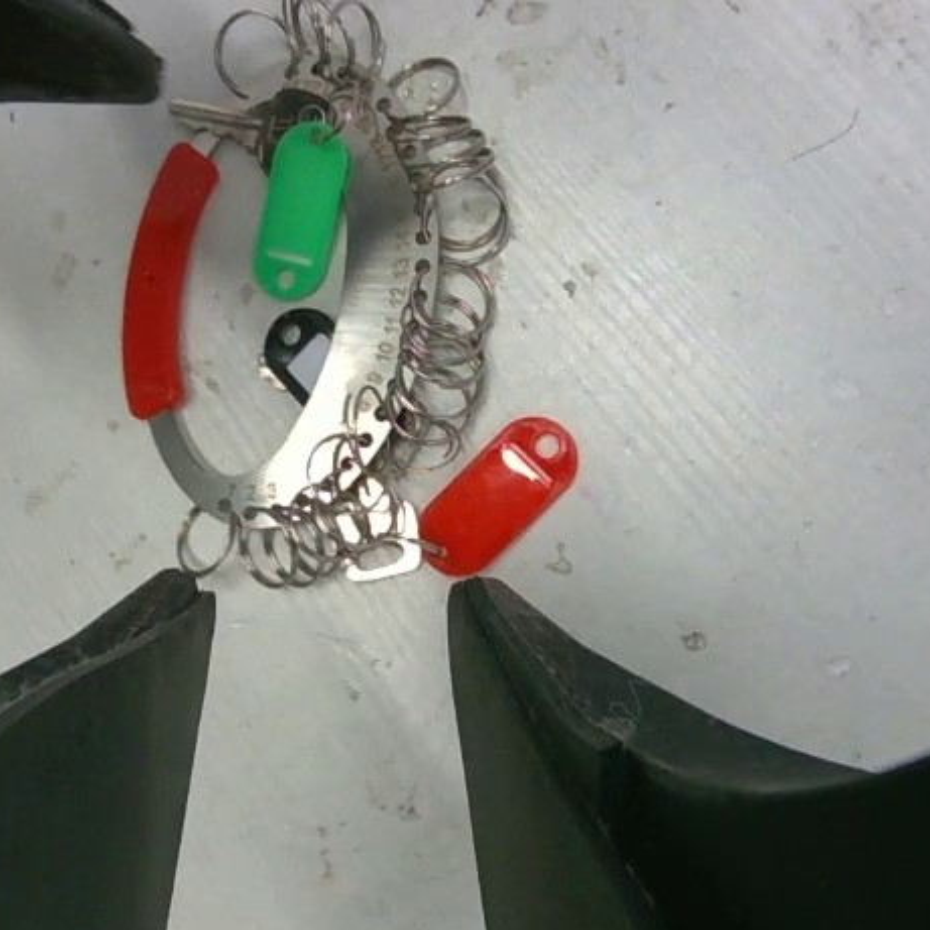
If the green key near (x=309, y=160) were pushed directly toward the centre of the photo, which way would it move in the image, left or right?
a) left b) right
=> b
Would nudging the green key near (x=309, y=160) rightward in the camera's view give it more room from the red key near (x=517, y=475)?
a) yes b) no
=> b
